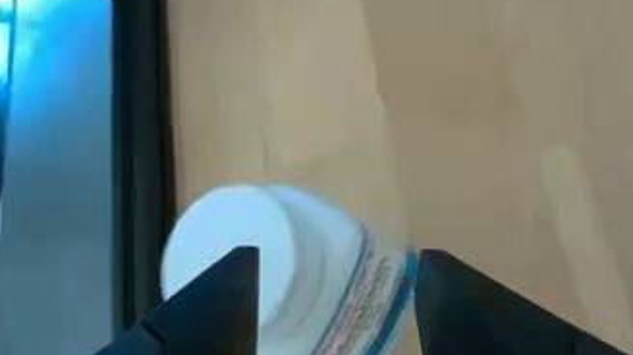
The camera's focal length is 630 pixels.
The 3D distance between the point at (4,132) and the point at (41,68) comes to 0.7 ft.
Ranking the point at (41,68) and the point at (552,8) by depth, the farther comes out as the point at (41,68).
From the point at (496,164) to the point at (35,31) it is 6.0 ft.
